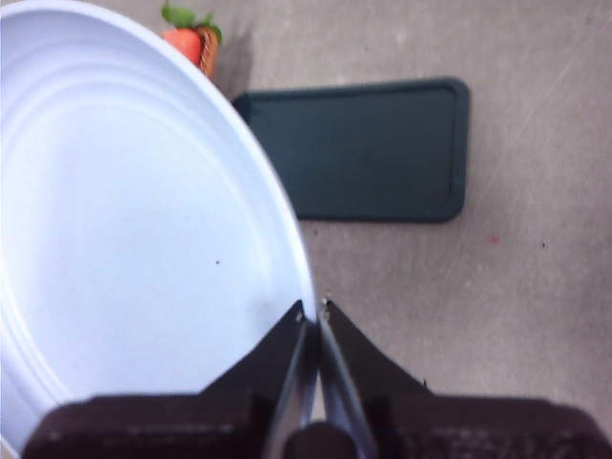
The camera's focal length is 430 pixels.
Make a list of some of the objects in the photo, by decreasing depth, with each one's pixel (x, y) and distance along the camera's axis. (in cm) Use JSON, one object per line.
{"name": "red strawberry", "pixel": [187, 41], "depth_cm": 46.2}
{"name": "dark green tray", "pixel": [392, 151], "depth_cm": 42.1}

